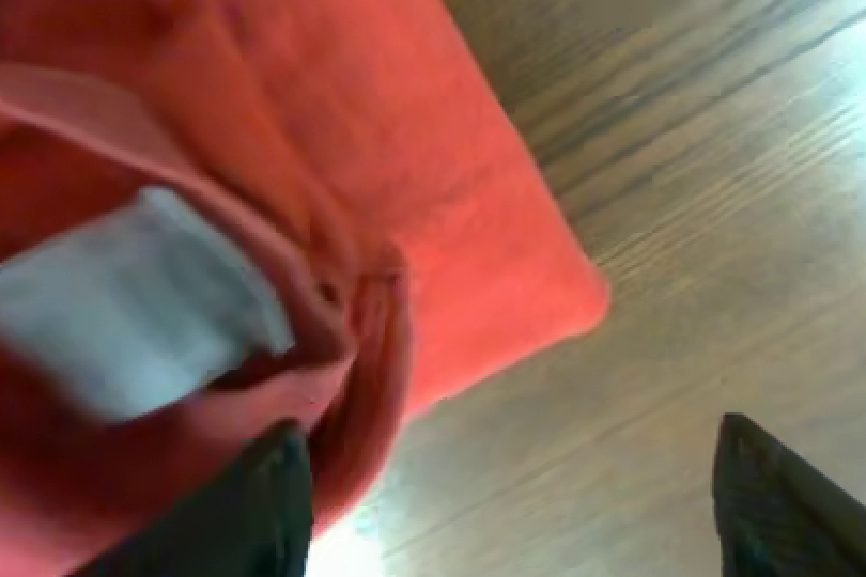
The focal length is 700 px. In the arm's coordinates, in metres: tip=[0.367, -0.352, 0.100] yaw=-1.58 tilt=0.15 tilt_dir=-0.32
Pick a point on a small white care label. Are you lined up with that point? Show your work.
Small white care label: pixel (110, 283)
Going straight down, the gripper lands at: (501, 265)
Error right in the picture: about -0.064 m
Error up in the picture: about 0.015 m, ignoring height (the point only appears below the landing spot because of the viewpoint)
Picture right, in the arm's axes = (cos(yaw), sin(yaw)) = (cos(-1.58), sin(-1.58)) = (-0.009, -1.000)
Picture up, in the arm's axes = (-sin(yaw), cos(yaw)) = (1.000, -0.009)
Move = error right * picture right + error up * picture up = -0.064 * (-0.009, -1.000) + 0.015 * (1.000, -0.009) = (0.016, 0.064) m
Target = tip + move = (0.367, -0.352) + (0.016, 0.064) = (0.383, -0.288) m
Distance to move = sqrt(0.016^2 + 0.064^2) = 0.066 m
Lined up (within 0.02 m)? 0.066 >= 0.02, so no
